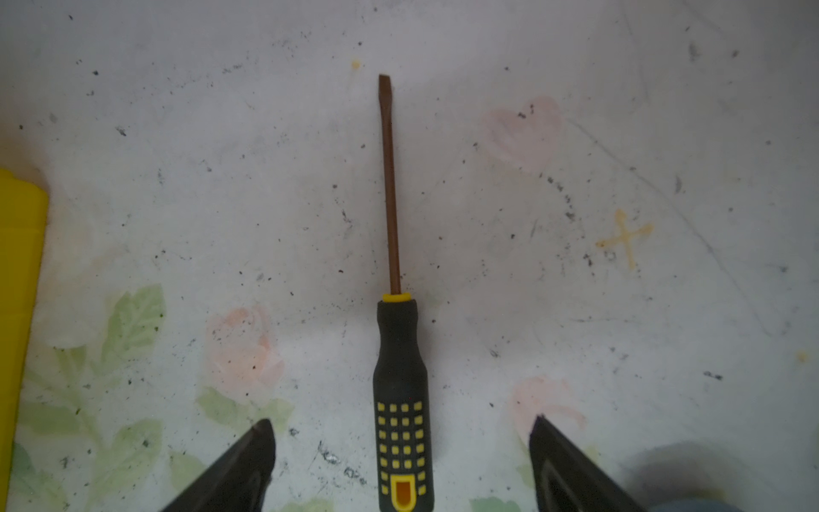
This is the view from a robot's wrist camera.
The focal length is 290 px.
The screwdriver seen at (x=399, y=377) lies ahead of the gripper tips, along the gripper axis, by 0.028m.
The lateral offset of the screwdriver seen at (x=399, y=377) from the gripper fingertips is 0.002m left.
